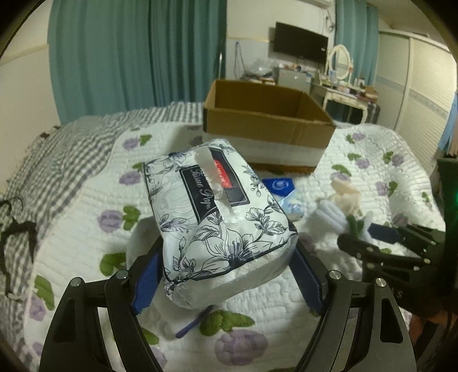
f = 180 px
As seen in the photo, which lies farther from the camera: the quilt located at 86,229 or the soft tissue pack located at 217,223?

quilt

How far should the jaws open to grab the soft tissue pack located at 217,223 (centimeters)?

6.9

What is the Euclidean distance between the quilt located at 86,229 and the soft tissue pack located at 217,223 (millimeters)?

218

